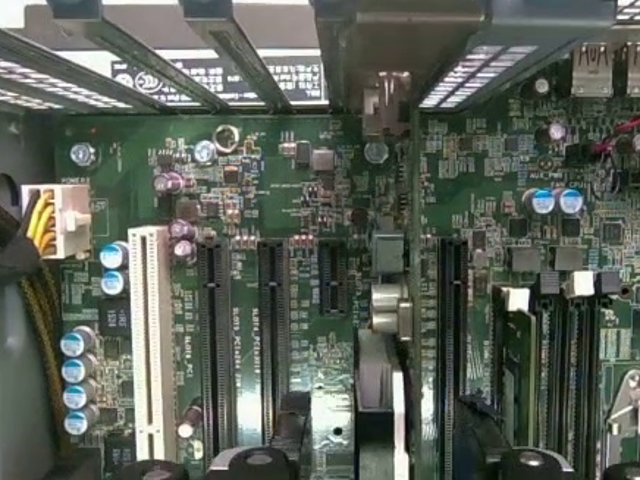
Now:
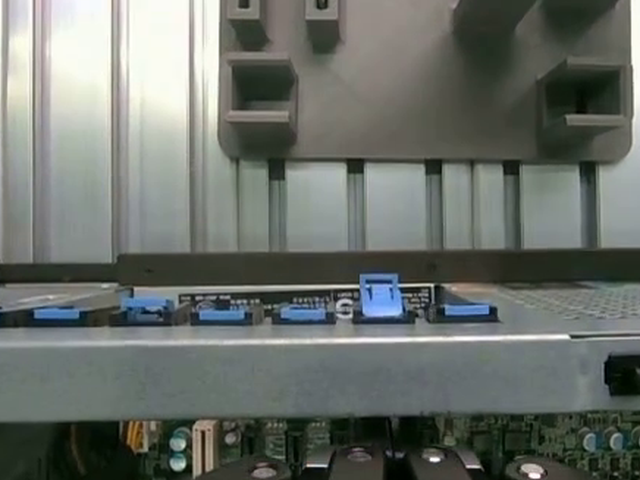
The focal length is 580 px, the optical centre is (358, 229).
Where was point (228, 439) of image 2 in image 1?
[179, 250]
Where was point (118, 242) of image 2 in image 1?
hidden
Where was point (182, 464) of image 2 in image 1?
[118, 285]
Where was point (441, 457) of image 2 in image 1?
on the gripper
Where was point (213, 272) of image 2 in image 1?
hidden
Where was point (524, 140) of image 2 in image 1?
out of view
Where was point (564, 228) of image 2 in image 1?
out of view
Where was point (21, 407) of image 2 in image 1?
out of view
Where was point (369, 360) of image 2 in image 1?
out of view
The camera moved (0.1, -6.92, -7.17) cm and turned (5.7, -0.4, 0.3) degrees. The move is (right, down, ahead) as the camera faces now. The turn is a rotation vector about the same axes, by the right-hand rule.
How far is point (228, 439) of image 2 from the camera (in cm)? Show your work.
Match in image 1: (179, 250)
Lens distortion: small
With the camera's turn undone = (179, 250) rotated by (-5.7, 0.4, -0.3) degrees = (182, 309)
Shift in y = 309 - 439 = -130 px
Pixels from centre = 309 - 229 = 80 px
Depth = (focal length * move down - pixels from centre * move ahead) / shift = (580 * (-6.92) - 80 * (-7.17)) / (-130) = (-4013.6 - (-573.6)) / (-130) = -3440 / (-130) = 26.5 cm
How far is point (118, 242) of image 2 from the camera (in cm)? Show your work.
Match in image 1: hidden, so can't triangulate
Depth: about 29.1 cm
